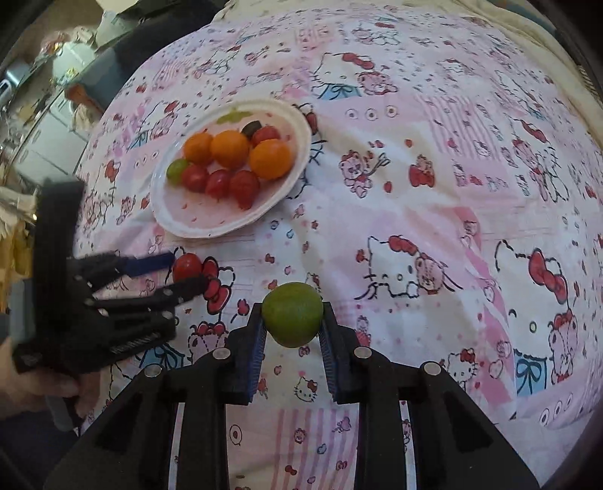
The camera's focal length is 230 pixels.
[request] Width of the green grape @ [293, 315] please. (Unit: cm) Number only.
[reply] 3.0
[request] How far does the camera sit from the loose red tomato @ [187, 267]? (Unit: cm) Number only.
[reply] 20.0
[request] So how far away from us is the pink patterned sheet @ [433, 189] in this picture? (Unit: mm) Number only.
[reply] 172
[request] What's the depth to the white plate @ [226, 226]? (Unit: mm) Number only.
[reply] 203
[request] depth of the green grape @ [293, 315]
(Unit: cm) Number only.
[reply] 10.3
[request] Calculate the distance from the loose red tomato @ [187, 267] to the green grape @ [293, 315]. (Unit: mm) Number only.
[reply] 138
